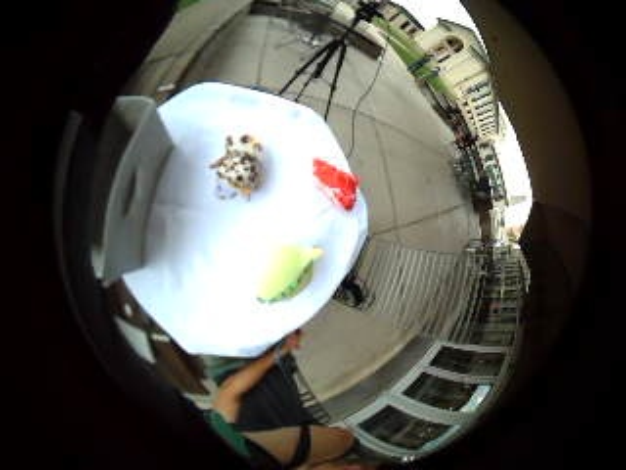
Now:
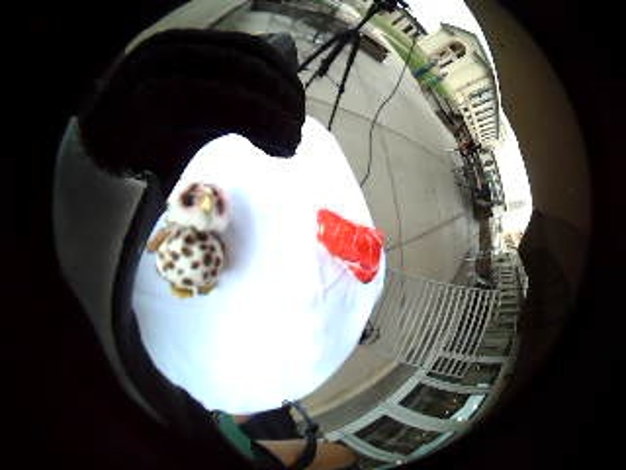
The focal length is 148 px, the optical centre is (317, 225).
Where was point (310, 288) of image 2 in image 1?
[308, 209]
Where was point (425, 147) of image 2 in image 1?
[420, 139]
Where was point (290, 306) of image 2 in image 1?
[295, 219]
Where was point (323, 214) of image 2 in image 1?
[316, 160]
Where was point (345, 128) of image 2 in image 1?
[340, 121]
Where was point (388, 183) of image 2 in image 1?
[382, 170]
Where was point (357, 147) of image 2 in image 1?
[352, 139]
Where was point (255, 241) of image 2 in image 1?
[274, 174]
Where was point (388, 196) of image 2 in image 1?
[383, 182]
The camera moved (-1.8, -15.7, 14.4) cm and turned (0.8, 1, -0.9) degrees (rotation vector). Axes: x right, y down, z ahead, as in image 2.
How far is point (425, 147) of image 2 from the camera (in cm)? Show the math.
Match in image 1: (420, 139)
Lens distortion: too large to triangulate
Depth by eye ≈ 213.7 cm
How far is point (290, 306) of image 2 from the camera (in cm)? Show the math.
Match in image 1: (295, 219)
Lens distortion: too large to triangulate
Depth by eye ≈ 24.3 cm
